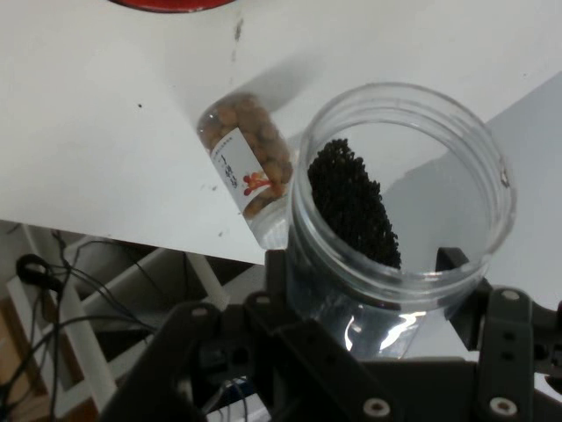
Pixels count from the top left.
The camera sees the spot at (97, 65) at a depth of thirty-five centimetres.
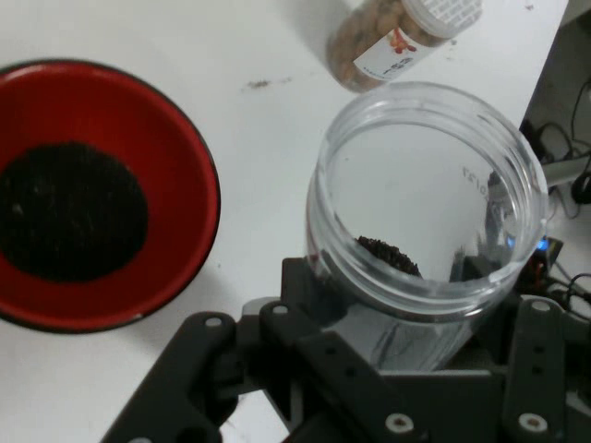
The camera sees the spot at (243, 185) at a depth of forty-two centimetres.
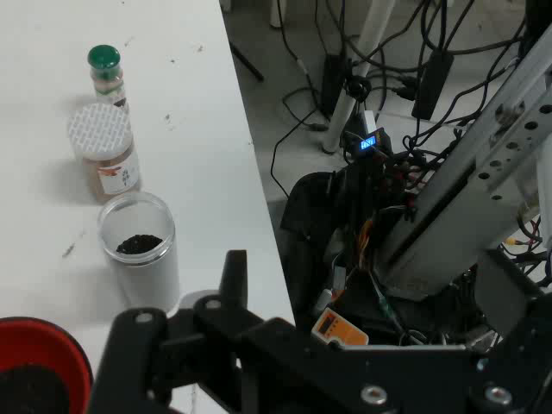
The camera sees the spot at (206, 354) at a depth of thirteen centimetres.
